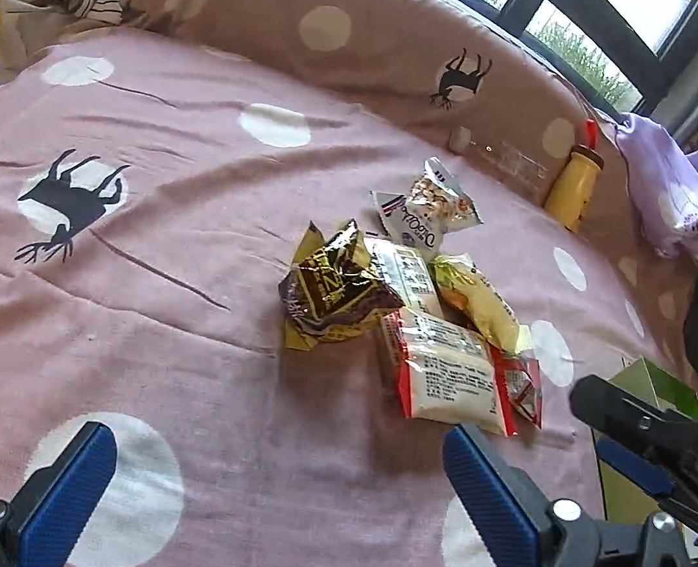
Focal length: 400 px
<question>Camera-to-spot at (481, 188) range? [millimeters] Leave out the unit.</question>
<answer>472</answer>
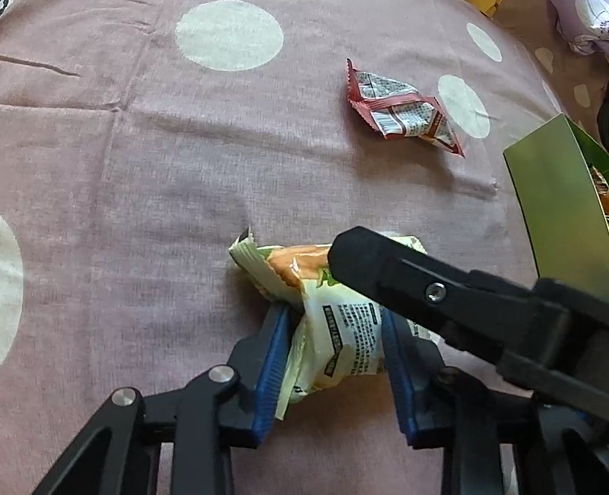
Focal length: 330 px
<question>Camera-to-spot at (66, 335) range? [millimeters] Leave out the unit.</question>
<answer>98</answer>
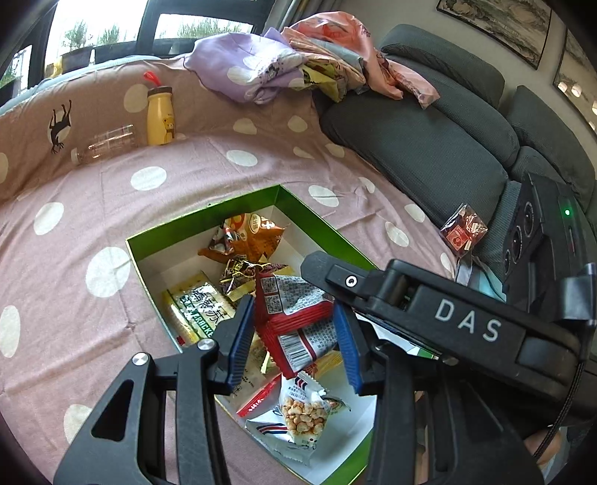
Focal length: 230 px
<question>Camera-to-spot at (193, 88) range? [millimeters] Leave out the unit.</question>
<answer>409</answer>
